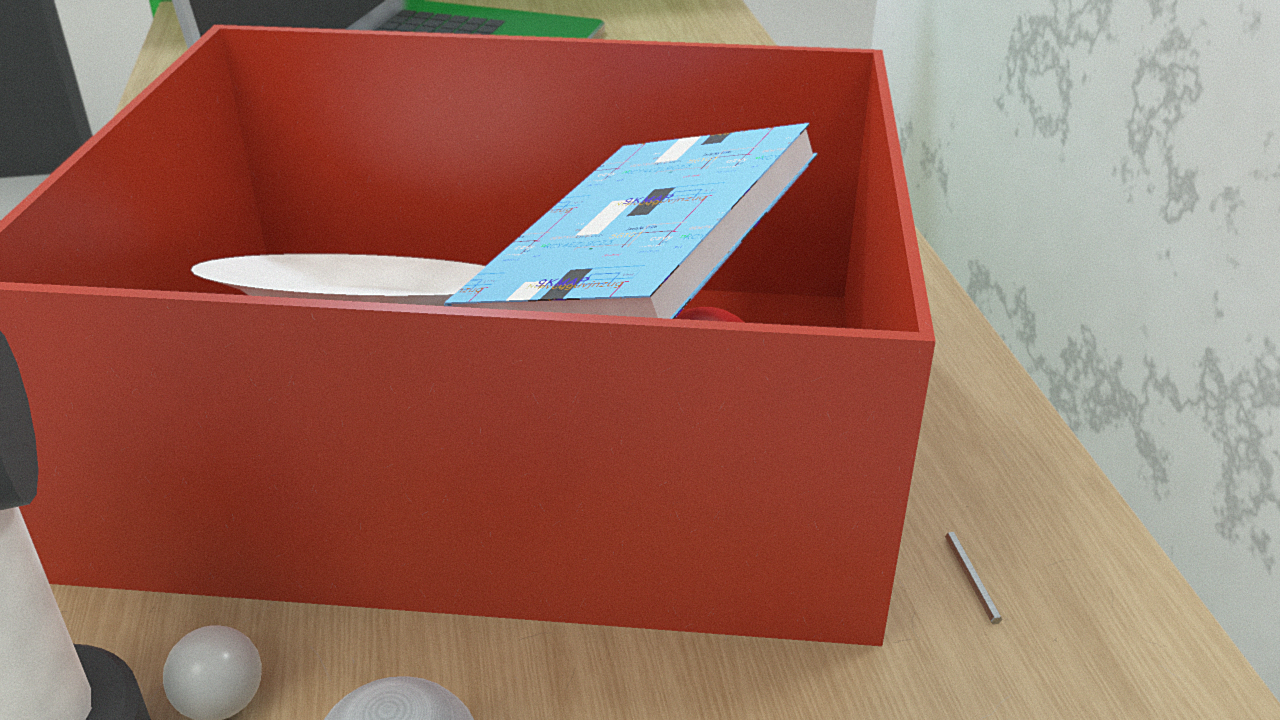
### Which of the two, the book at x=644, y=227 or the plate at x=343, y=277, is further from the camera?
the plate

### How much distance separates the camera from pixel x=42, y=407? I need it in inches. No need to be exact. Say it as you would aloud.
twenty inches

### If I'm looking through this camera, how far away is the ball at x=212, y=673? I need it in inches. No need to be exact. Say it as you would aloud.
twenty inches

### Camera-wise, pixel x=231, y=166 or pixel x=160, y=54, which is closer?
pixel x=231, y=166

